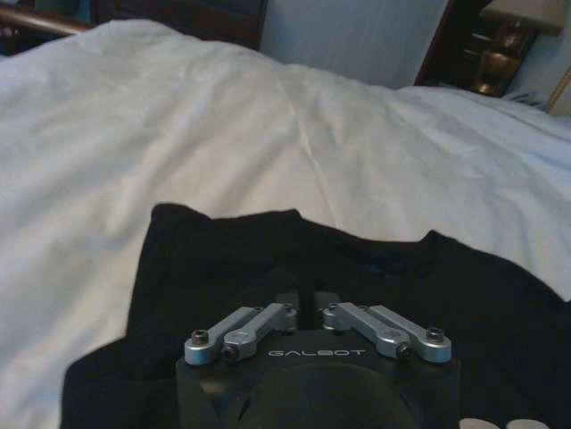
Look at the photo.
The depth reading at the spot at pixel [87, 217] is 11.5 inches.
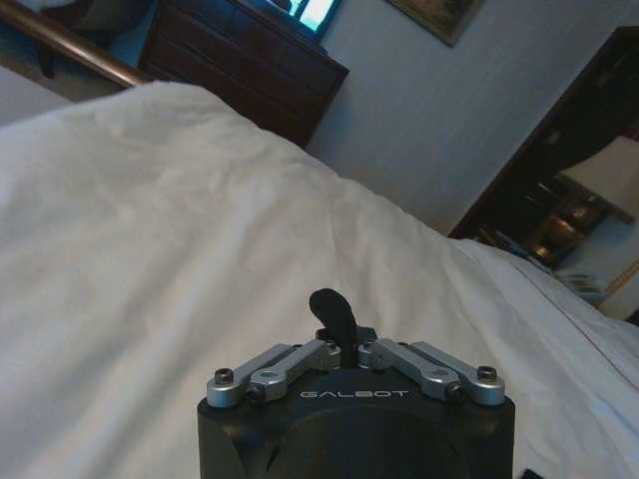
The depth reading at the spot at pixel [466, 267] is 43.4 inches.
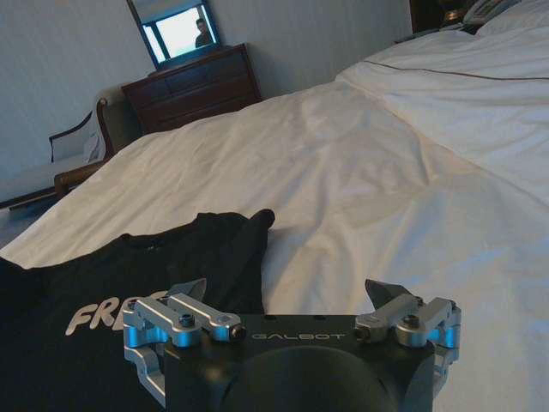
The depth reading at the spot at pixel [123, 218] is 31.1 inches.
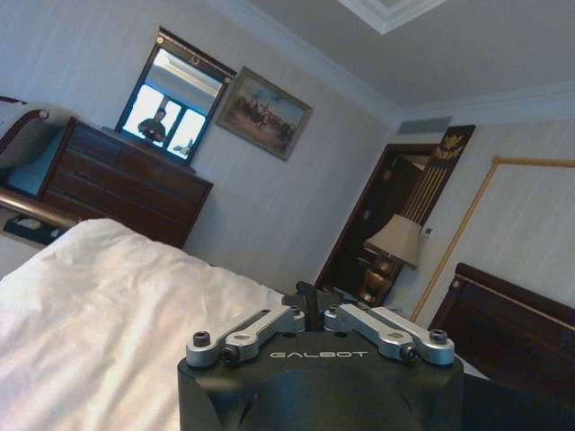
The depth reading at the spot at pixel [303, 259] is 155.3 inches.
